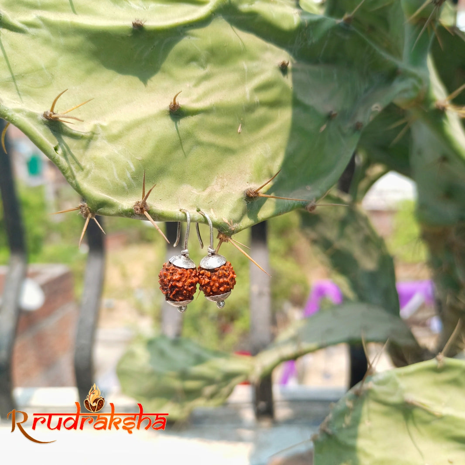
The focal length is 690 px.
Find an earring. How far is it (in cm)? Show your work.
Position in the image: (179, 275)
Endpoints: (177, 309), (184, 210)
Size in pixels = sqrt((184 - 177)^2 + (309 - 210)^2) = 99 px
Actual size ≈ 3.9 cm
Distance from the camera = focal length * actual size / size in pixels = 690 * 3.9 / 99 = 27.2 cm
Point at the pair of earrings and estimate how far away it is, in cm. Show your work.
Position in the image: (192, 275)
Endpoints: (185, 311), (209, 218)
Size in pixels = sqrt((209 - 185)^2 + (311 - 218)^2) = 96 px
Actual size ≈ 3.7 cm
Distance from the camera = focal length * actual size / size in pixels = 690 * 3.7 / 96 = 26.6 cm
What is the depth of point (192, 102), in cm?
27.4
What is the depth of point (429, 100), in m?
0.315
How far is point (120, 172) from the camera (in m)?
0.263
